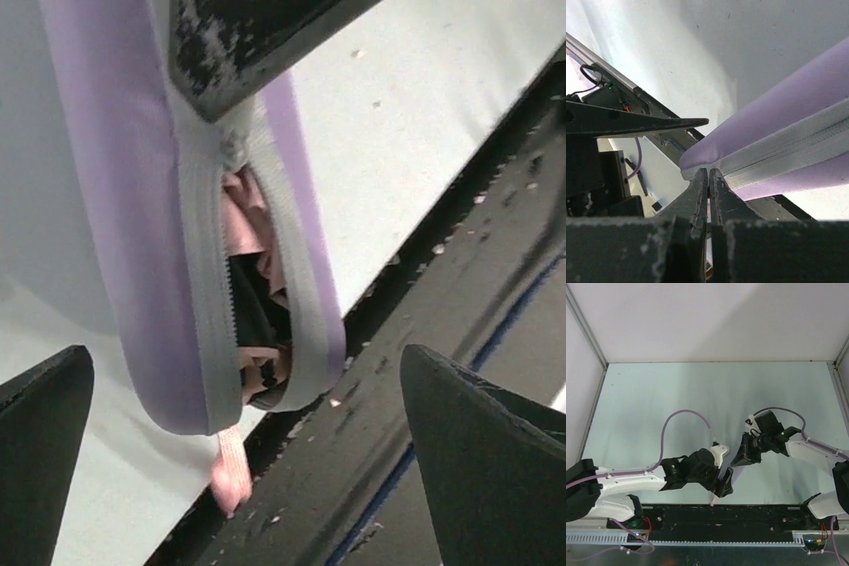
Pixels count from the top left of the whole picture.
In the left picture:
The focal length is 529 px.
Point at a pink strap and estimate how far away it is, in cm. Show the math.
Location: (229, 471)
Edge pixels: (209, 475), (247, 467)
Size in the image = √((247 − 209)² + (475 − 467)²) = 39 px
True size ≈ 1.6 cm
Distance from the camera = focal length × true size ÷ size in the image = 529 × 1.6 ÷ 39 = 21.7 cm
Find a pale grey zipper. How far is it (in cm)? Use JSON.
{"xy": [201, 245], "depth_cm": 11.2}
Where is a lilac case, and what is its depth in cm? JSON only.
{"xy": [123, 184], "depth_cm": 11.3}
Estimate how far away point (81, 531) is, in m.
0.192
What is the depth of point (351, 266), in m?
0.223
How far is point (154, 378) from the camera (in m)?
0.124
